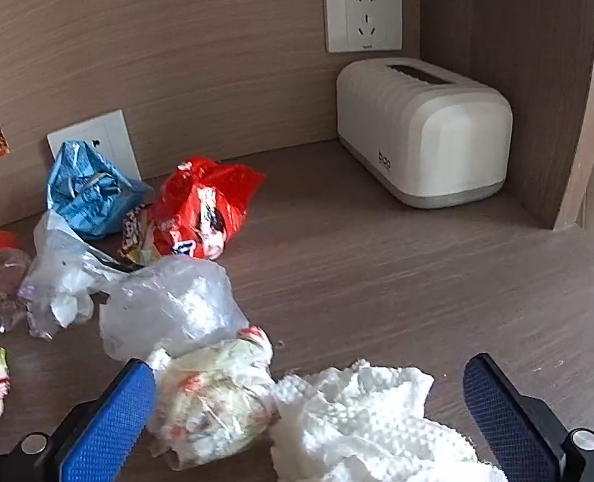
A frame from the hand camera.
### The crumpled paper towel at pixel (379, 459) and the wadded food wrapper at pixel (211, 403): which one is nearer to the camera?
The crumpled paper towel

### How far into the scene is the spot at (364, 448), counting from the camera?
11.8cm

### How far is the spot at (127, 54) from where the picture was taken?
30.6cm

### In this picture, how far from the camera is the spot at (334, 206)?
30.8cm

